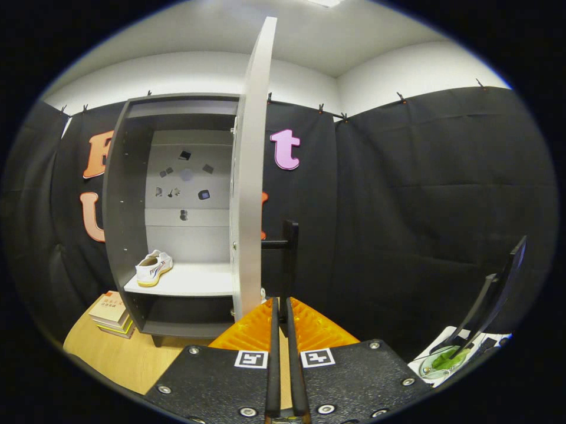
(1) From the camera, how far is the dark grey cabinet seen at (x=127, y=194)? In centimeters, please.
Solution: 43.6 cm
(2) Tell me the distance between the camera and the point at (x=332, y=257). In centimeters, please.
Solution: 109.8 cm
(3) what is the distance from camera to the point at (x=407, y=173) minus the distance to the point at (x=153, y=140)
In centimeters, please.
Solution: 13.9 cm
(4) What's the depth of the point at (x=395, y=166) in this frame? In centimeters, please.
Solution: 79.6 cm
(5) What is the depth value of the white sneaker seen at (x=154, y=268)? In centimeters, please.
Solution: 42.2 cm
(6) Distance of the dark grey cabinet seen at (x=127, y=194) relative to the white sneaker seen at (x=154, y=268)? In centimeters, please.
Solution: 26.2 cm
(7) Would you say the point at (x=152, y=277) or the point at (x=337, y=208) is farther from the camera?
Solution: the point at (x=337, y=208)
(8) What's the spatial distance between the point at (x=153, y=140) and the point at (x=152, y=277)? In centimeters, please.
Solution: 59.3 cm
